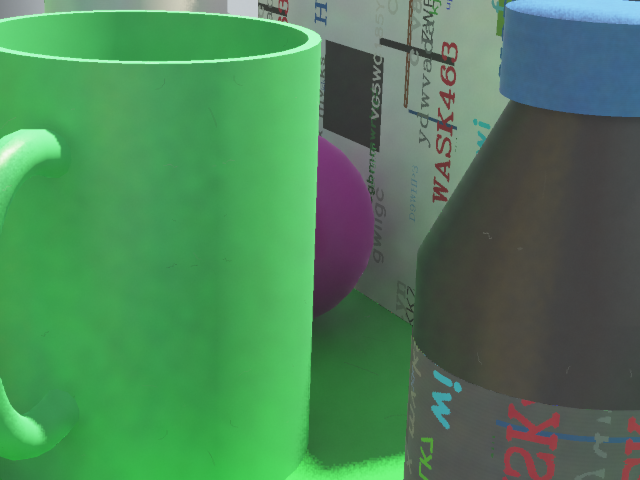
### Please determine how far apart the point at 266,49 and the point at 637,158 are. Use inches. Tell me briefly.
Just about 6.6 inches.

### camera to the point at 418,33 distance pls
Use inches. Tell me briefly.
15.3 inches from the camera.

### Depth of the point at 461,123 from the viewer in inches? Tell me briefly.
14.7 inches.

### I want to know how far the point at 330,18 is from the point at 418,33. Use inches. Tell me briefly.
2.3 inches

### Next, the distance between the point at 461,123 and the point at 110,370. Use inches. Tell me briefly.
It comes to 5.8 inches.

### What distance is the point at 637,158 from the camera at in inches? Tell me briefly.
That's 6.9 inches.

